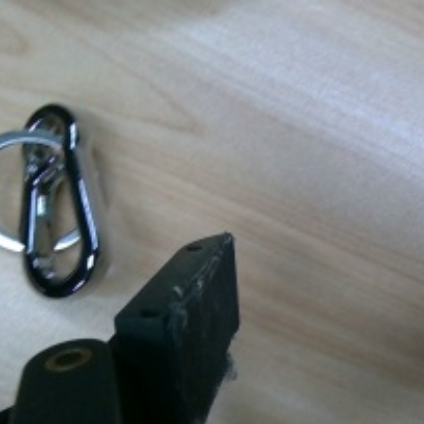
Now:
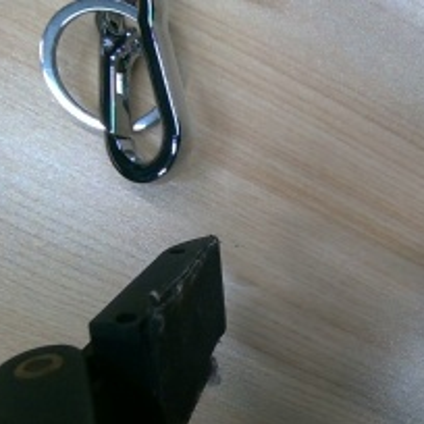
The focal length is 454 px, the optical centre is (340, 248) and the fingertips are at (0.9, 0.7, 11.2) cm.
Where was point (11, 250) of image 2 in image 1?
out of view
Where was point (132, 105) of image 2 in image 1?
[55, 226]
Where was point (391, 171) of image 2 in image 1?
[315, 272]
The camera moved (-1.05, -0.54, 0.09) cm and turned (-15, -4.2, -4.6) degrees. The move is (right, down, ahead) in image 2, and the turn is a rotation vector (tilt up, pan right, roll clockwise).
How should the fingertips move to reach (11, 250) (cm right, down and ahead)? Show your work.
Same point in image 1: out of view, so can't triangulate
Depth ≈ 11.8 cm
Right of the camera = (x - centre x) × depth / focal length = (11 - 340) × 11.8 / 454 = -8.6 cm
Down from the camera = (y - centre y) × depth / focal length = (250 - 248) × 11.8 / 454 = 0.1 cm
Offset = (right, down, depth) - fingertips = (-8.6, 0.1, 11.8) - (0.9, 0.7, 11.2) = (-9.5, -0.6, 0.6) cm
Between the fingers? no
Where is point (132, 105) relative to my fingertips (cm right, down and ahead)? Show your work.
Same point in image 1: (55, 226)
Lens distortion: small
Without the rotation = (55, 226) rotated by (15, 4.2, 4.6) degrees = (93, 84)
Disparity in x = 93 - 132 = -39 px
Pixels from centre = 93 - 340 = -247 px
Depth = (focal length × move right - pixels from centre × move ahead) / disparity = (454 × (-1.05) - (-247) × 0.09) / (-39) = (-476.7 - (-22.23)) / (-39) = -454.47 / (-39) = 11.7 cm
Right of the camera = (x - centre x) × depth / focal length = (132 - 340) × 11.7 / 454 = -5.4 cm
Down from the camera = (y - centre y) × depth / focal length = (105 - 248) × 11.7 / 454 = -3.7 cm
Offset = (right, down, depth) - fingertips = (-5.4, -3.7, 11.7) - (0.9, 0.7, 11.2) = (-6.3, -4.4, 0.5) cm
Between the fingers? no
